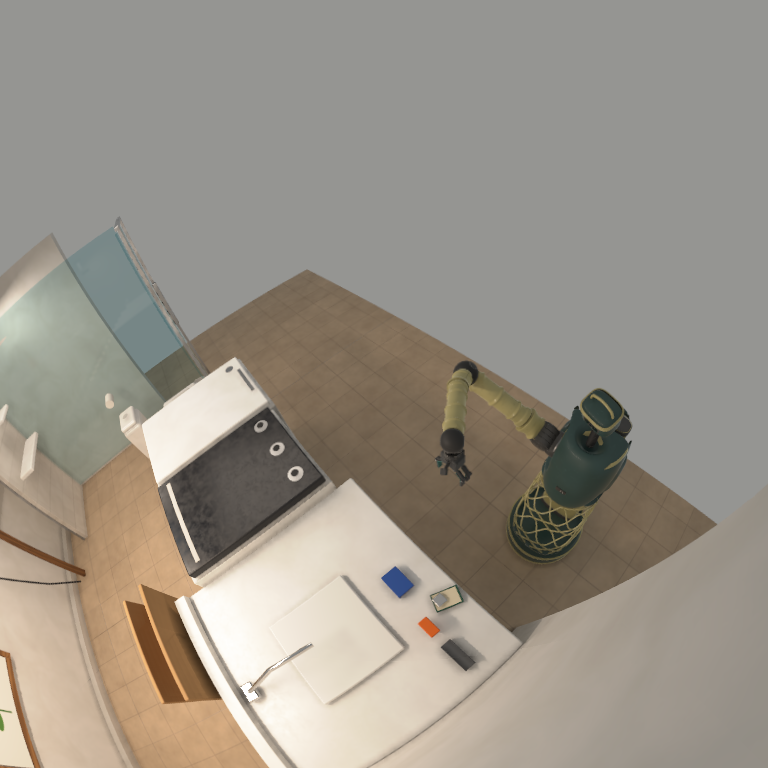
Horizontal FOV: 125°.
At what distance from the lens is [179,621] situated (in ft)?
4.572

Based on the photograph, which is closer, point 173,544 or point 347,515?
point 347,515

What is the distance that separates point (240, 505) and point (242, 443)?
1.381 feet

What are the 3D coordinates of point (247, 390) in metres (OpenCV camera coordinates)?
(-0.948, 0.045, 2.328)

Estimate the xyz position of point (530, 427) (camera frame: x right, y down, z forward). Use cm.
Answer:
(68.5, 20.3, 154.6)

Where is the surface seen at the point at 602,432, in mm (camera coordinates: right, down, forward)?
(833, 185, 1160)

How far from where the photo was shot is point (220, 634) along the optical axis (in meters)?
1.338

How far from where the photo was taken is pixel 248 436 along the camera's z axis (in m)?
2.028

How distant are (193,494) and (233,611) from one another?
720 millimetres

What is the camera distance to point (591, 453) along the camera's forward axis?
1323mm

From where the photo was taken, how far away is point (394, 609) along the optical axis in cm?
136.5

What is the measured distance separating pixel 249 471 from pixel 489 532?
1.740 m

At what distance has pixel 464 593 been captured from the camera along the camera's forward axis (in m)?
1.361

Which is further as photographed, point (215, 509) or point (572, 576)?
point (572, 576)

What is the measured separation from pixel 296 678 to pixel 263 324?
4446 mm

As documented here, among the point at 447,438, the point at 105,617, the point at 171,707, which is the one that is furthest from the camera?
the point at 105,617

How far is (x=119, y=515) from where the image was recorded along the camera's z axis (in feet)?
9.674

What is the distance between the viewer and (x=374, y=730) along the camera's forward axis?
3.193ft

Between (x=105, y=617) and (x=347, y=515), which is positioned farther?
(x=105, y=617)

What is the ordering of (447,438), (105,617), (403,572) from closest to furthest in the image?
(447,438) → (403,572) → (105,617)

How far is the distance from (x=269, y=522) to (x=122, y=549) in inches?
99.87

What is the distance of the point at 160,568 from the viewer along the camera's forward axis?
2.504 meters

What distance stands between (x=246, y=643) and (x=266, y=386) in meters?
2.951
